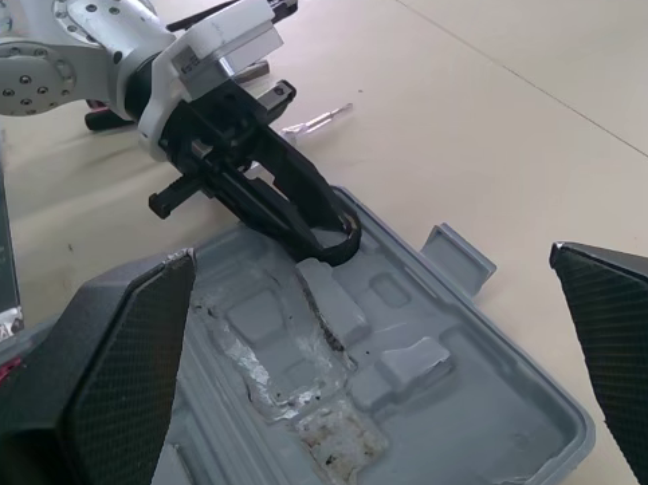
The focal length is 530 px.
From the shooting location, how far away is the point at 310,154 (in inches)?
14.64

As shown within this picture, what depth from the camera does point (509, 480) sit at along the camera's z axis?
0.691 feet

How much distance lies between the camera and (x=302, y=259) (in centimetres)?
29.5

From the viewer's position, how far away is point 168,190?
28.7 centimetres

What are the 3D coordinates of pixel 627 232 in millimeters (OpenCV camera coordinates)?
(174, -6, 301)

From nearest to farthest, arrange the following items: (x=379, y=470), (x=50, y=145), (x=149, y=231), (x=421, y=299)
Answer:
(x=379, y=470) < (x=421, y=299) < (x=149, y=231) < (x=50, y=145)

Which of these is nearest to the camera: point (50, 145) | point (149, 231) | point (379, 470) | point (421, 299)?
point (379, 470)

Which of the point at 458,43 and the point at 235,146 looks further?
the point at 458,43

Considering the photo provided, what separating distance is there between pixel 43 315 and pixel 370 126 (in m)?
0.248

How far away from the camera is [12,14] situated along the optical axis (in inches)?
10.84

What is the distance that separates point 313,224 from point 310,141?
0.097 m

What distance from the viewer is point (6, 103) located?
29.0cm

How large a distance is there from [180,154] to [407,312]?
14.8 cm

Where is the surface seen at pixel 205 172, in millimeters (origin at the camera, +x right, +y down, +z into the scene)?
(-64, -39, 285)

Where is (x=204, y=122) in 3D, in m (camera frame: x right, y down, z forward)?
(-0.064, -0.064, 0.279)

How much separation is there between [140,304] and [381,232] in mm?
233

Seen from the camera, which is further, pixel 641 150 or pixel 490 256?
pixel 641 150

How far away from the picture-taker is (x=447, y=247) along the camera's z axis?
0.925 feet

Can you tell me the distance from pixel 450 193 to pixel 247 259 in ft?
0.437

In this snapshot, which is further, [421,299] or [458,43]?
[458,43]

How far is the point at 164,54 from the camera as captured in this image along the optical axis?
10.12 inches

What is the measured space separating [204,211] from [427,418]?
19.1 centimetres

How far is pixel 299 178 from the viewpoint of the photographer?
0.303 metres
